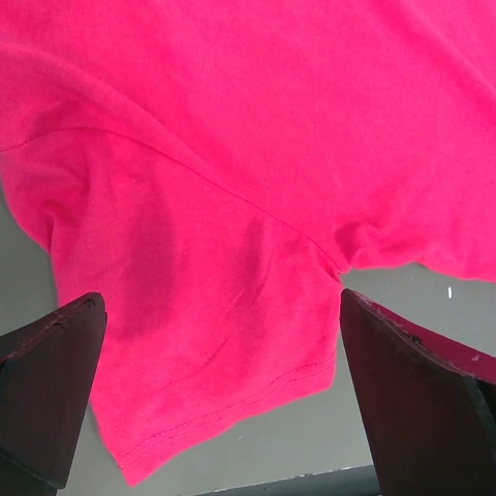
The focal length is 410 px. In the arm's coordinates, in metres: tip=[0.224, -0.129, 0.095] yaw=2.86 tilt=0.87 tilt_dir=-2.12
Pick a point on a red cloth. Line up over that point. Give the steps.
Red cloth: at (207, 157)
Spot straight below the gripper: (180, 277)
Offset right in the image ≈ 0.014 m
Offset up in the image ≈ 0.066 m
Image right, in the arm's axes = (cos(yaw), sin(yaw)) = (cos(2.86), sin(2.86)) = (-0.961, 0.278)
Image up, in the arm's axes = (-sin(yaw), cos(yaw)) = (-0.278, -0.961)
Move = offset right × image right + offset up × image up = 0.014 × (-0.961, 0.278) + 0.066 × (-0.278, -0.961) = (-0.032, -0.060) m
New position = tip + move = (0.224, -0.129) + (-0.032, -0.060) = (0.192, -0.189) m
Length of the move = √((-0.032)² + (-0.060)²) = 0.068 m
Already lined up (within 0.02 m)? 0.068 ≥ 0.02, so no
